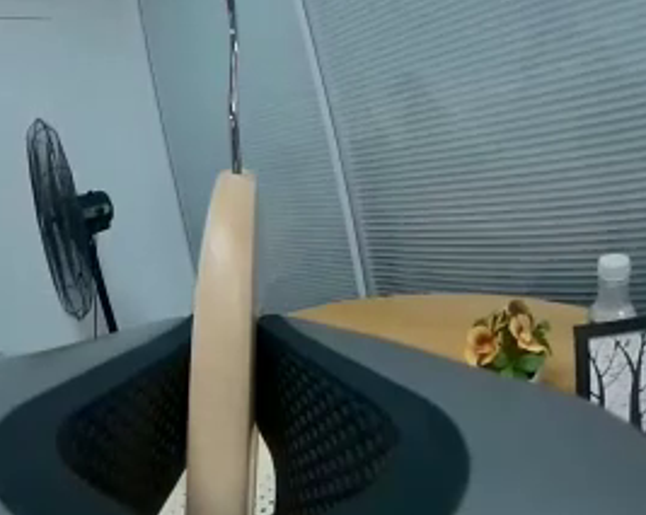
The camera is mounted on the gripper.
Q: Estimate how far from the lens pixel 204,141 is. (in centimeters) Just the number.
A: 150.1
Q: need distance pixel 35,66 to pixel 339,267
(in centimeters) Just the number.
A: 175.5
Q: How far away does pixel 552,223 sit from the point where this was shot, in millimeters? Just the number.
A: 849
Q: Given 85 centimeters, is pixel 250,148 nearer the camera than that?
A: no
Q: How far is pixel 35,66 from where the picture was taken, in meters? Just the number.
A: 1.296
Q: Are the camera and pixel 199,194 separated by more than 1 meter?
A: yes
